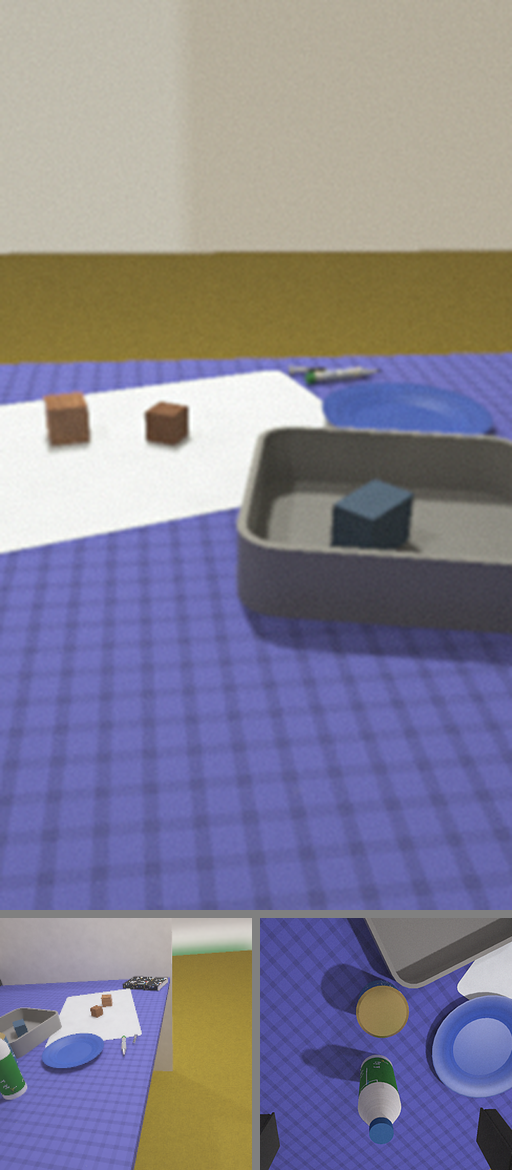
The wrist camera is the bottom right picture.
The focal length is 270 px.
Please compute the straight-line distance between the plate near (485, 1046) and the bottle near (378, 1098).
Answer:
roughly 25 centimetres
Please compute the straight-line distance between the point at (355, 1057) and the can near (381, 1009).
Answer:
roughly 16 centimetres
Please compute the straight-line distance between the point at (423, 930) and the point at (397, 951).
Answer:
roughly 5 centimetres
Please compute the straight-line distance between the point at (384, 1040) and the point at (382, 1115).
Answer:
roughly 18 centimetres
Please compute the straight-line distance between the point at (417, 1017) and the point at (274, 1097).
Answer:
roughly 32 centimetres
